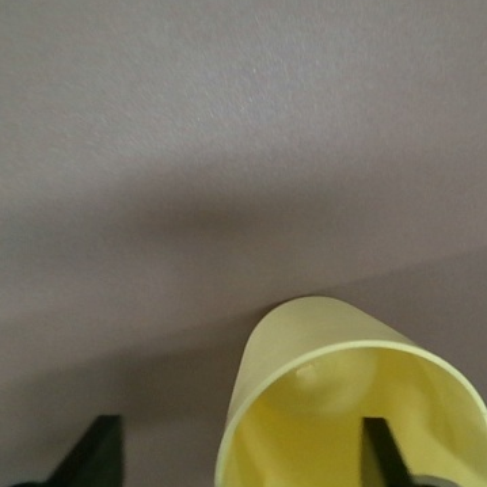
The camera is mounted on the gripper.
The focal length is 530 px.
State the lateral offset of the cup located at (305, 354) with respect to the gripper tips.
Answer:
Right by 1.8 centimeters.
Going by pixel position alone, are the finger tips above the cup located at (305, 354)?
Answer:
No.
